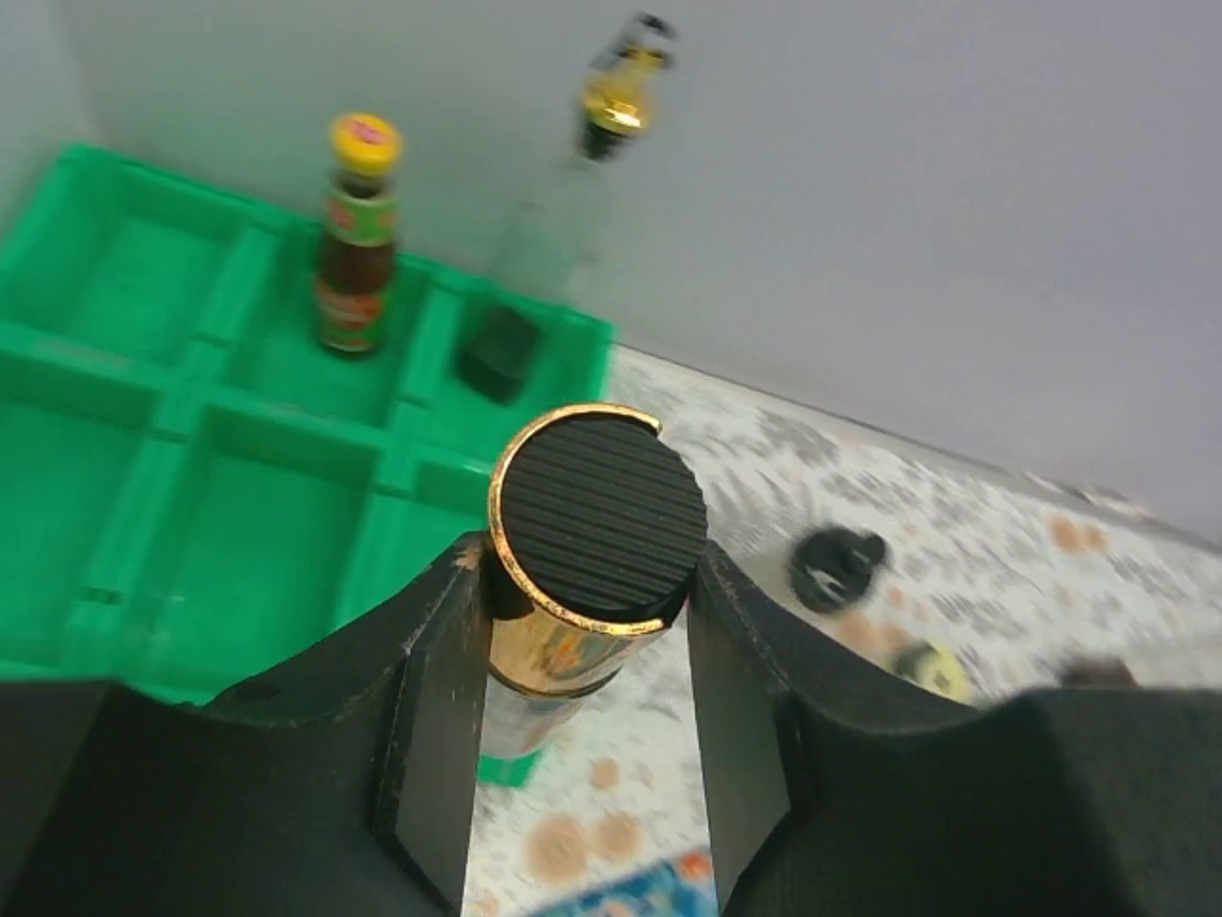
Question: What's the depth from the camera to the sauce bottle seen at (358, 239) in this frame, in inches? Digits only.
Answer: 16.9

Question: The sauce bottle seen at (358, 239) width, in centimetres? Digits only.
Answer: 3.9

